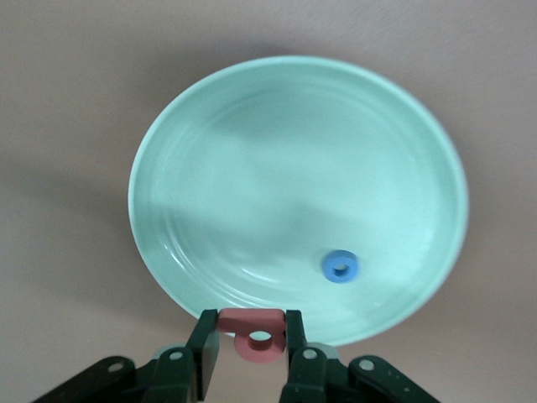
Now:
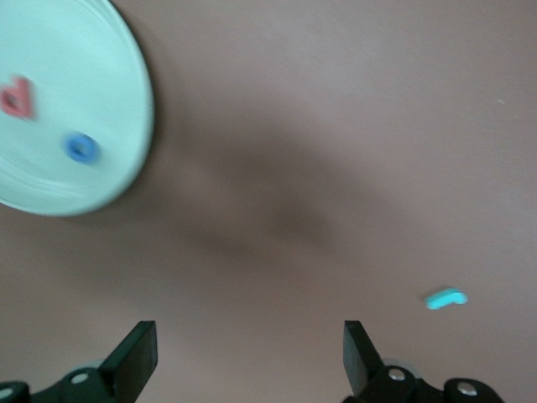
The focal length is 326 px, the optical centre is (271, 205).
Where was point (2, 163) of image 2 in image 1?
[249, 299]
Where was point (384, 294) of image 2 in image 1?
out of view
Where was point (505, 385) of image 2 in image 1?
out of view
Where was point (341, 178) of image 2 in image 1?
out of view
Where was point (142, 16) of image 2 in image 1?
[426, 92]
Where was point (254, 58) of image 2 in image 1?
out of view
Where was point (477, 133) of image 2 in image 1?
out of view
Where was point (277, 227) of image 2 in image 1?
out of view
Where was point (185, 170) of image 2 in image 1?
[474, 261]
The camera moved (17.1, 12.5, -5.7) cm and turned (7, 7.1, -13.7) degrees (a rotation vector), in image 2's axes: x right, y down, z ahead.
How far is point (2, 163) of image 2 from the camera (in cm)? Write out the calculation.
In image 1: (249, 299)
Lens distortion: small
Without the rotation = (249, 299) rotated by (-7, -7.1, 13.7) degrees = (178, 333)
Parallax in x = 178 - 2 = 176 px
Pixels from centre = 178 - 271 = -93 px
Depth = (focal length * move right - pixels from centre * move ahead) / parallax = (326 * 17.1 - (-93) * (-5.7)) / 176 = (5574.6 - 530.1) / 176 = 5044.5 / 176 = 28.7 cm
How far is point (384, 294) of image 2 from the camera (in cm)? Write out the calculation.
In image 1: out of view, so can't triangulate
Depth ≈ 31.4 cm
